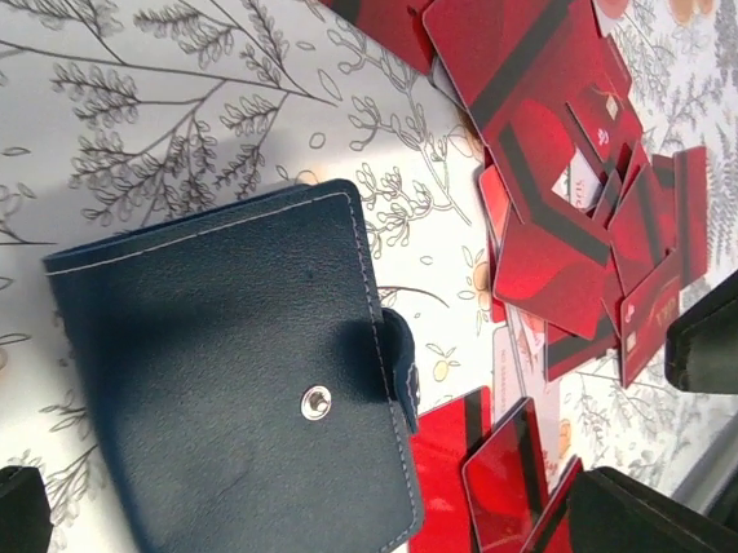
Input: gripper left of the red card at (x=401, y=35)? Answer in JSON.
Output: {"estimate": true}
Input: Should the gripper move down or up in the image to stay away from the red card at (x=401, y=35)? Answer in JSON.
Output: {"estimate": "down"}
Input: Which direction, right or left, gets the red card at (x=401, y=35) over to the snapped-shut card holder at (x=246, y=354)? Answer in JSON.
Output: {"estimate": "left"}
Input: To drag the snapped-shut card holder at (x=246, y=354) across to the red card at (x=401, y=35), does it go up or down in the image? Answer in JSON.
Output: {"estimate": "up"}
